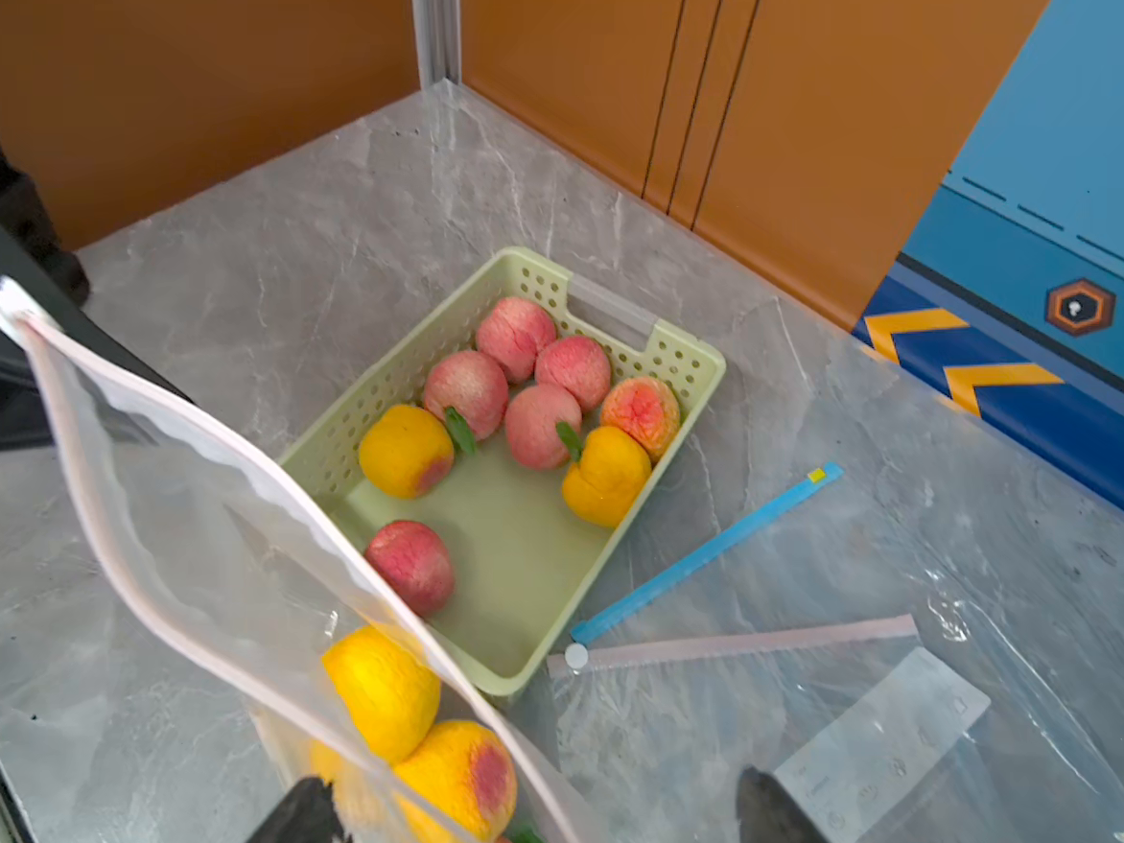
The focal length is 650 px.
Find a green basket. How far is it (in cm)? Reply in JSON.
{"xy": [526, 550], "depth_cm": 48.2}
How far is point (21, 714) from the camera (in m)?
0.41
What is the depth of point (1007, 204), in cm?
50.5
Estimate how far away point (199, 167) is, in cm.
71.5
